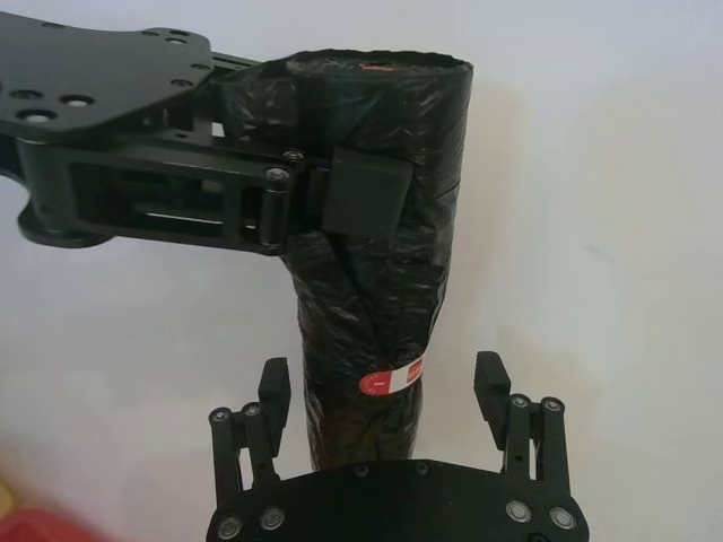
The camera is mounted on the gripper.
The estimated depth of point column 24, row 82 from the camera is 3.5 inches.
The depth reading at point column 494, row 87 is 6.7 inches.
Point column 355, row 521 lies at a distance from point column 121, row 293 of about 9.4 inches.
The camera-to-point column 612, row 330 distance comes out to 7.1 inches.
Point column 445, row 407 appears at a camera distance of 8.4 inches.
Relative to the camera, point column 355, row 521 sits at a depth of 3.9 inches.
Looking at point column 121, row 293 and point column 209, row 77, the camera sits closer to point column 209, row 77.
